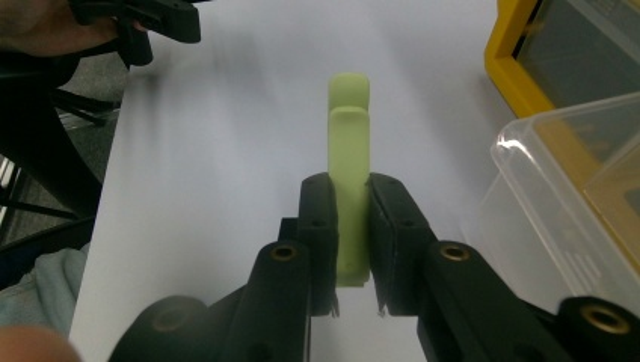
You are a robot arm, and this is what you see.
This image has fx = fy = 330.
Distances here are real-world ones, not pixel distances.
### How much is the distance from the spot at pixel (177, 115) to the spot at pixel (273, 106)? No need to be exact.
I get 9 centimeters.

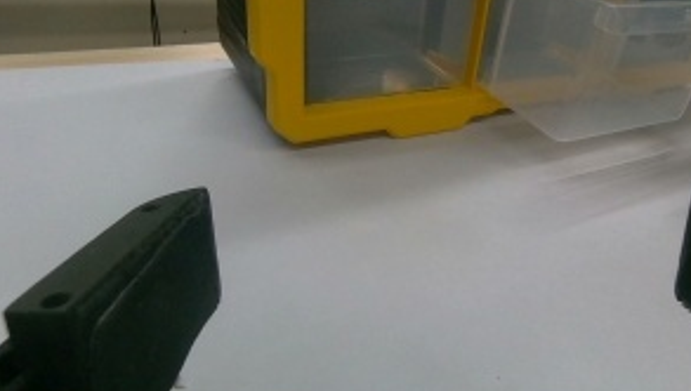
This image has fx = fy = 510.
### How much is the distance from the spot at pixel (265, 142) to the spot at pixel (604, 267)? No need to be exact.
I get 20 centimeters.

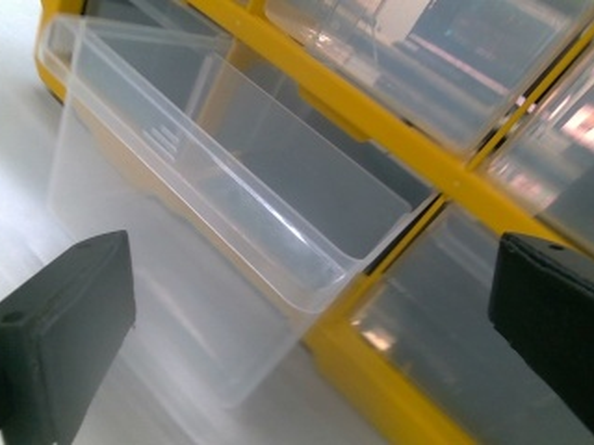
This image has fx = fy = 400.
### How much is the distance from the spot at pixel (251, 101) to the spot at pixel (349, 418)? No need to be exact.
I get 16 centimeters.

